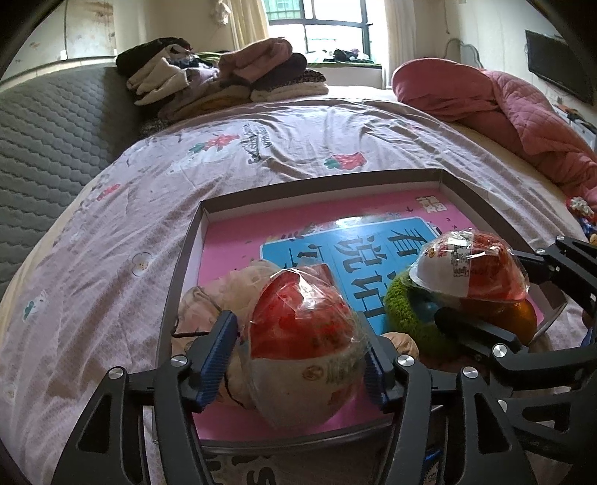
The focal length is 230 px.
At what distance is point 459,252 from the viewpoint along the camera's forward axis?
100 mm

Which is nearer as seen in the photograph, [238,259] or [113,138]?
[238,259]

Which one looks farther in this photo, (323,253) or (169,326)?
(323,253)

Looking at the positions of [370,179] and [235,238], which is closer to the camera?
[235,238]

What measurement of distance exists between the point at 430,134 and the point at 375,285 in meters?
0.467

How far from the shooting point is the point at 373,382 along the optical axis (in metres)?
0.073

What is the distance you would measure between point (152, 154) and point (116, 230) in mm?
333

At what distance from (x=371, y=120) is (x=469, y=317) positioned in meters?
0.515

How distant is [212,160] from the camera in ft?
1.218

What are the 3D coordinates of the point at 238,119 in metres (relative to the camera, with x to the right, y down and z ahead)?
(-0.161, -0.393, 0.567)

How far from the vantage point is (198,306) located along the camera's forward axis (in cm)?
12.9

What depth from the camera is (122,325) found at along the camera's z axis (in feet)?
0.508

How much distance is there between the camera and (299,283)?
10.1 centimetres

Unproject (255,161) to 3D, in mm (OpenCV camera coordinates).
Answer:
(-63, -153, 347)

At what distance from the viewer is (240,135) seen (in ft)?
1.481

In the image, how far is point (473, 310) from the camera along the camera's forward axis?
91 millimetres

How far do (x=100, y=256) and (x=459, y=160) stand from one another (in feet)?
1.944

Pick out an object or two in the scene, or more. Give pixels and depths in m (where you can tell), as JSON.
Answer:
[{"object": "bed", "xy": [298, 149], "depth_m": 0.367}, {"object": "crumpled beige cloth", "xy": [220, 294], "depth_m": 0.129}, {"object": "plastic-wrapped red-and-white snack cup", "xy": [302, 347], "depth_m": 0.081}, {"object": "shallow box lid", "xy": [186, 253], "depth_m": 0.181}, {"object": "pink quilt", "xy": [503, 112]}]
